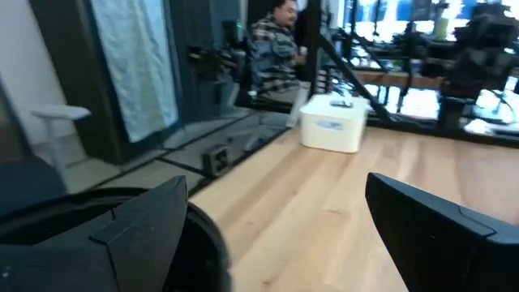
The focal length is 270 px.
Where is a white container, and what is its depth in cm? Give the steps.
Pixel: (332, 124)
Endpoints: (301, 120), (365, 126)
Span in pixels = sqrt((365 - 301)^2 + (126 - 120)^2) = 64 px
Physical span ≈ 13.3 cm
Depth = focal length * physical span / span in pixels = 270 * 13.3 / 64 = 56.1 cm
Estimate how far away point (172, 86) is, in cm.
262.8
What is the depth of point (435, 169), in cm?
49.6
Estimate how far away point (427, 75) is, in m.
0.506
